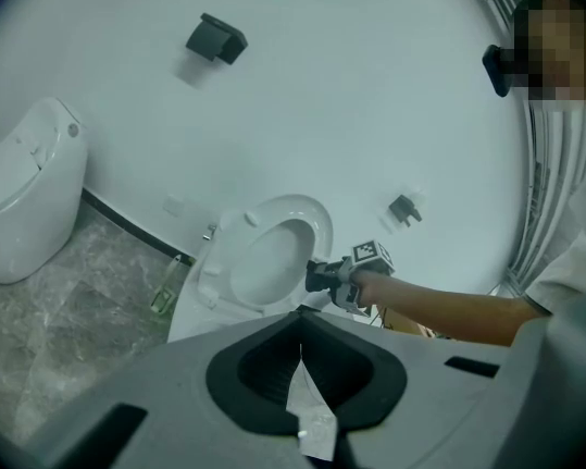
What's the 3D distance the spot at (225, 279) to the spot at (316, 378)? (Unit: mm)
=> 429
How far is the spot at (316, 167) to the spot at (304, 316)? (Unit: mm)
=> 677
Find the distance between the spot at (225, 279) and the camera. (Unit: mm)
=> 456
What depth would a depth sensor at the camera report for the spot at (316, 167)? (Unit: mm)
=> 673
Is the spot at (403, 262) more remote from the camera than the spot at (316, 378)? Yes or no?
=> Yes.
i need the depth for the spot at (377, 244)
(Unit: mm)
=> 339
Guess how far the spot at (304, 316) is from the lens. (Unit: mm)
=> 98
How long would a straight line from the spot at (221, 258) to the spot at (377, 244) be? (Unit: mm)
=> 406
